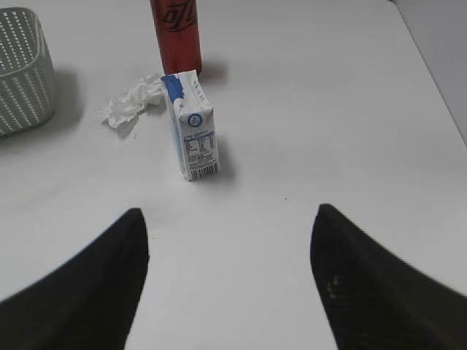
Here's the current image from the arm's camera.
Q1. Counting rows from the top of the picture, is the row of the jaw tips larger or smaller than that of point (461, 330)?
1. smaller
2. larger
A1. 1

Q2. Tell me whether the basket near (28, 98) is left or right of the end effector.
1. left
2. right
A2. 1

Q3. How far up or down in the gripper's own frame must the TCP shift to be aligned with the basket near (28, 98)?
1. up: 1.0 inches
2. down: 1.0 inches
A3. 2

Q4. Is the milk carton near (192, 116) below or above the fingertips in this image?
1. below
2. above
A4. 2

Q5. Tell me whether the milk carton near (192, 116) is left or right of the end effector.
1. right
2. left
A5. 2

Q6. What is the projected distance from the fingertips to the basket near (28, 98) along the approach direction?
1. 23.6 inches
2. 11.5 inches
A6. 2

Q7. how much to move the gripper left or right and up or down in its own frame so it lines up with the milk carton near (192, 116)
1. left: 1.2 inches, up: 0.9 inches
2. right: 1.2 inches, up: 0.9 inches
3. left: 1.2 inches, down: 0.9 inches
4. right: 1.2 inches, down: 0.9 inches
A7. 3

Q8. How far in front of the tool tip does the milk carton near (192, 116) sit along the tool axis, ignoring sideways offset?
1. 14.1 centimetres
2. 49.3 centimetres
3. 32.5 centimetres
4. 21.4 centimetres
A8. 4

